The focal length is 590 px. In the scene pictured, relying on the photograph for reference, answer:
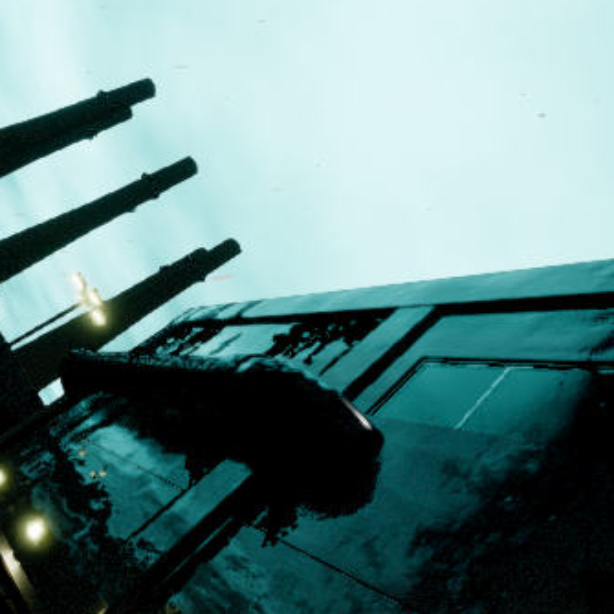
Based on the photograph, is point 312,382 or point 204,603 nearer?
point 204,603

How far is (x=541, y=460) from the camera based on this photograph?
20.8 ft

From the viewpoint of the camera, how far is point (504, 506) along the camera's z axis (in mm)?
6001

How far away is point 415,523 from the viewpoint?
250 inches

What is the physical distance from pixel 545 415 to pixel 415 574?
2.54 m

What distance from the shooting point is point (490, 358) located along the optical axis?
339 inches

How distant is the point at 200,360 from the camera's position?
10.4 m

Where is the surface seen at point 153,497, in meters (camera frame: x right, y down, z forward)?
(-2.47, 2.96, 9.49)

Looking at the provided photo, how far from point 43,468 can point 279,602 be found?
909 cm

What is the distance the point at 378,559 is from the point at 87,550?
4.99 metres

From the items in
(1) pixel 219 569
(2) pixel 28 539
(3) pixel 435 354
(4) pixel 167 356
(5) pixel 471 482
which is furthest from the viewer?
(4) pixel 167 356

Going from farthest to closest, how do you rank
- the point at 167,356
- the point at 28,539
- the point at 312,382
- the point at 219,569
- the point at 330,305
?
the point at 330,305, the point at 167,356, the point at 28,539, the point at 312,382, the point at 219,569

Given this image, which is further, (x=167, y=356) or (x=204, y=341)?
(x=204, y=341)

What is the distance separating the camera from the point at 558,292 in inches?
349

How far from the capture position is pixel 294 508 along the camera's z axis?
24.2 ft

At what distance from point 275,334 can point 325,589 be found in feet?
26.9

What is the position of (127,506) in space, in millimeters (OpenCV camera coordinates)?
(-2918, 3157, 9616)

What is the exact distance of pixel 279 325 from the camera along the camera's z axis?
14.7 m

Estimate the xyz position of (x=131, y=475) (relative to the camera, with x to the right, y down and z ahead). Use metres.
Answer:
(-3.18, 2.96, 10.65)

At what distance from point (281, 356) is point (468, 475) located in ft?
21.2

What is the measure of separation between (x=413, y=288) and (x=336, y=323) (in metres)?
1.84

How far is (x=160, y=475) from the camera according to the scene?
33.1ft
